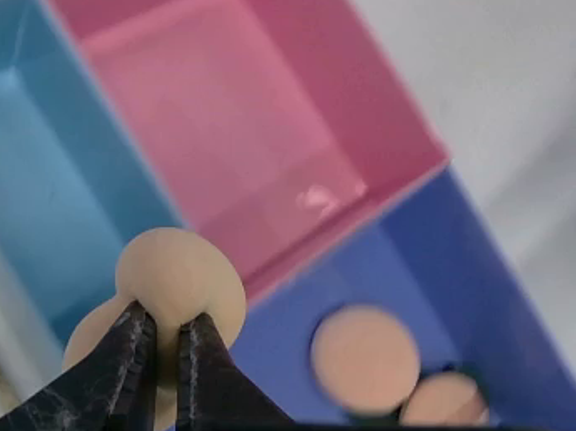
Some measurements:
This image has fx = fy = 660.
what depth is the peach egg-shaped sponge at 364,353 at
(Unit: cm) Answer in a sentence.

The peach egg-shaped sponge at 364,353 is at a depth of 35.4 cm.

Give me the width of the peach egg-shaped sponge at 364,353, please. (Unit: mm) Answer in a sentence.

A gripper closing on the peach egg-shaped sponge at 364,353 needs an opening of about 59 mm.

